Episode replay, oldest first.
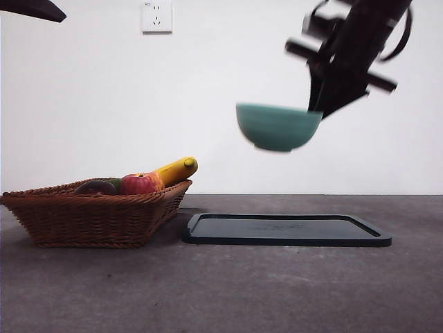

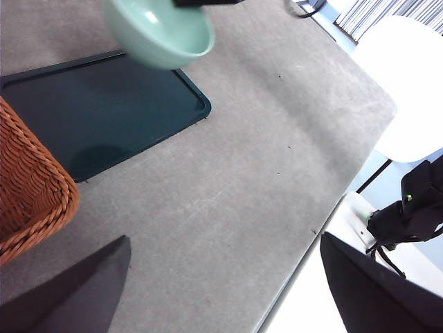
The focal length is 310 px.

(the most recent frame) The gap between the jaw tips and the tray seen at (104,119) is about 35 centimetres.
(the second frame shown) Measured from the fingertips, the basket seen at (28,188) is 27 centimetres away.
